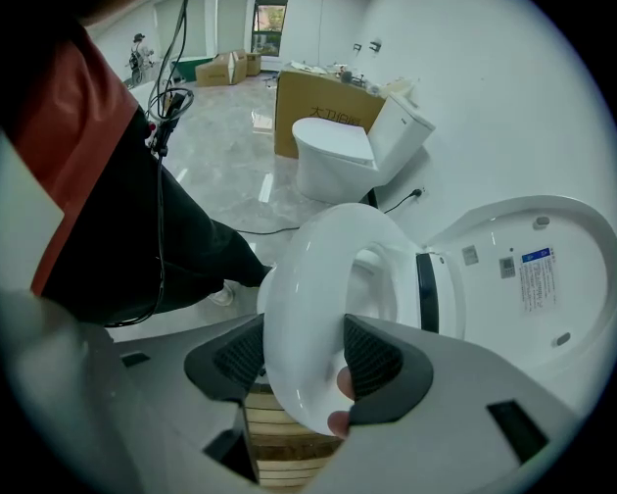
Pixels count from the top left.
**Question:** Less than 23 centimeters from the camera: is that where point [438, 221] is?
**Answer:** No.

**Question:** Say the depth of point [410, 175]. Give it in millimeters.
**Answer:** The depth is 669 millimeters.

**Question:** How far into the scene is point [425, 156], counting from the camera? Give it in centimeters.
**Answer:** Roughly 55.6 centimeters from the viewpoint.

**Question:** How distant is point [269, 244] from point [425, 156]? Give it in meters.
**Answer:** Best guess: 0.955 meters.

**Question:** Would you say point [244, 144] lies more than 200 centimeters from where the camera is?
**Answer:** No.

